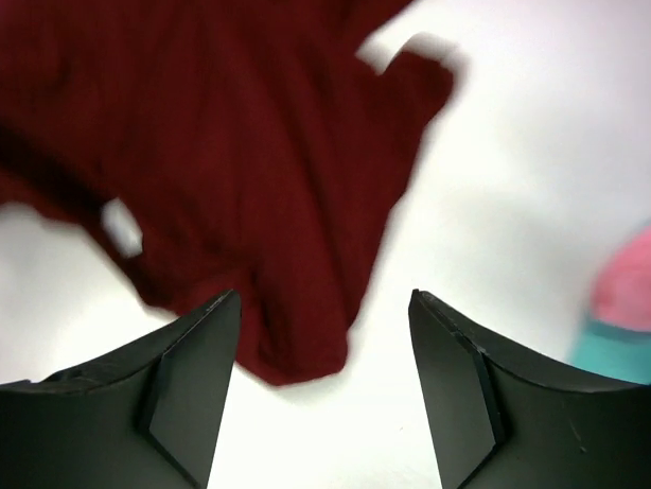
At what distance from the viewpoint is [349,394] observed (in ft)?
1.009

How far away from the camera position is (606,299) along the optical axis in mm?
291

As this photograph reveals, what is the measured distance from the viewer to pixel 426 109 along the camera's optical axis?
34.2 centimetres

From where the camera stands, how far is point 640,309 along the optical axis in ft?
0.934

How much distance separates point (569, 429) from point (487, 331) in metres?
0.051

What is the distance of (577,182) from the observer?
0.328 m

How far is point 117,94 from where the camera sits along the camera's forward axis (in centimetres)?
34.2

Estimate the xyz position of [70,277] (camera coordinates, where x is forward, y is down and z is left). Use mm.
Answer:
(328, 26, 203)

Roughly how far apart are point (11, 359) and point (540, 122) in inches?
18.06

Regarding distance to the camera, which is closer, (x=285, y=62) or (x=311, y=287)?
(x=311, y=287)

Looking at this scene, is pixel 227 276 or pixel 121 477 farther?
pixel 227 276

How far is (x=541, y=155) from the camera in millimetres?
333

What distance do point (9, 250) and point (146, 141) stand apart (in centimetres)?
14.4

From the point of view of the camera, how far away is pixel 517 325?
1.022 ft

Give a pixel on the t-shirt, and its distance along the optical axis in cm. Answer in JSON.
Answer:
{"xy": [231, 147], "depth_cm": 31.2}

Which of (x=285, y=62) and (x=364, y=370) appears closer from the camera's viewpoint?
(x=364, y=370)

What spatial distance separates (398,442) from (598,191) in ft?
0.811

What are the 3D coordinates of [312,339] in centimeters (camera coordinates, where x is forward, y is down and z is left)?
(30.1, 6.9, 1.0)
